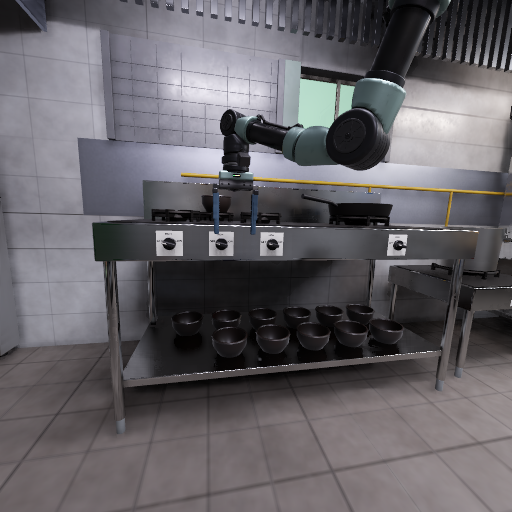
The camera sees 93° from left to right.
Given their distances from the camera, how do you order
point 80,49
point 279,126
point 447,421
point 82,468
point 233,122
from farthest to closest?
point 80,49 > point 447,421 > point 82,468 > point 233,122 > point 279,126

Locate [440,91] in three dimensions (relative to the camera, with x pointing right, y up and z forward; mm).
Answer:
(1302, 1161, 1708)

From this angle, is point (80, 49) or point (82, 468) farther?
point (80, 49)

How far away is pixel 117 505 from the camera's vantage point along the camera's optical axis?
26.86 inches

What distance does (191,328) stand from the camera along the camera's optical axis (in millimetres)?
1201

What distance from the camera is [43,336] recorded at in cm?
146.6

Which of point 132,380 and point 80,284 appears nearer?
point 132,380

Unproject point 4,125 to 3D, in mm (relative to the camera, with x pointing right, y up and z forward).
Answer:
(-1317, 684, 1268)

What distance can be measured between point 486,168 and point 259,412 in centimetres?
239.1

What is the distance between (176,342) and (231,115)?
3.322 ft

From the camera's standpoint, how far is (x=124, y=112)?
134.4cm

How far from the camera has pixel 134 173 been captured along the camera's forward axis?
1415 mm

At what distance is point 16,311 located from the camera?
141.7 centimetres

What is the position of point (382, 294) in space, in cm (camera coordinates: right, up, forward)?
(98.6, -30.0, 188.6)

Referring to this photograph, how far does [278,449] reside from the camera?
861mm

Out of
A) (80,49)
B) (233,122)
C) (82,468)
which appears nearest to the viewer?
(233,122)

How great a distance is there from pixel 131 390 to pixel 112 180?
1125 mm

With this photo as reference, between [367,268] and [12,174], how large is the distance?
2281mm

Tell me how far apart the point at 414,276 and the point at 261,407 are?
1216 millimetres

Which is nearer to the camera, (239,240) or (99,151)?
(239,240)

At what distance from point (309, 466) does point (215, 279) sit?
1.072m

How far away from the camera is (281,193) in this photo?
149.5 cm

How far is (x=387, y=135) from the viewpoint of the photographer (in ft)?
1.250
